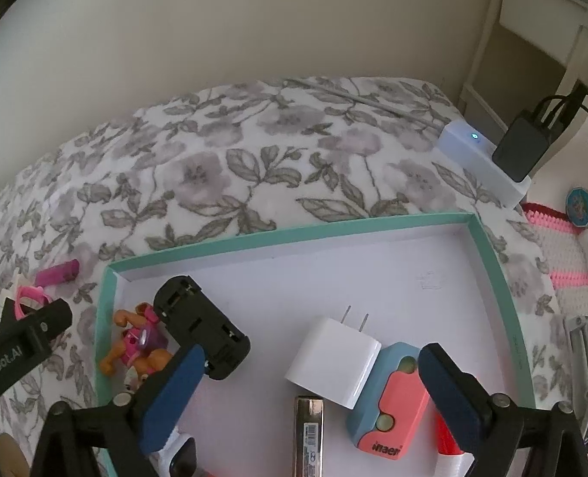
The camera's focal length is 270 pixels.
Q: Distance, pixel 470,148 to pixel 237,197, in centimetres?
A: roughly 24.5 centimetres
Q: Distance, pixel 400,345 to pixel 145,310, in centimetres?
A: roughly 17.3 centimetres
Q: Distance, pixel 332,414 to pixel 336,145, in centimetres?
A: roughly 24.3 centimetres
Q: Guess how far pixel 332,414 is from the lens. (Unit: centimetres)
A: 13.7 centimetres from the camera.
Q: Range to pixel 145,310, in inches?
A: About 6.5 inches from the camera.
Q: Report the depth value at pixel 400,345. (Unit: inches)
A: I'd estimate 5.5 inches.
